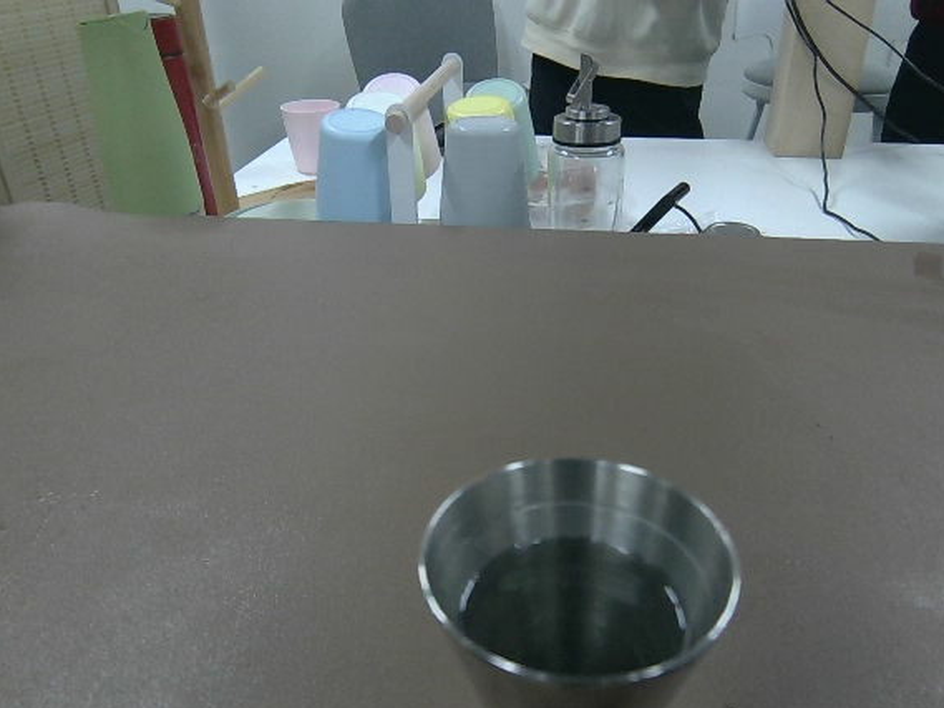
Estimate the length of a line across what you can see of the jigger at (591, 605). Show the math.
Physical size ≈ 4.4 cm
Endpoints: (470, 674), (725, 531)
Apparent size = √((725 - 470)² + (674 - 531)²) = 292 px
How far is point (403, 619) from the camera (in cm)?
25.1
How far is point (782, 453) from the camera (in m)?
0.325
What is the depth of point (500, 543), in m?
0.133
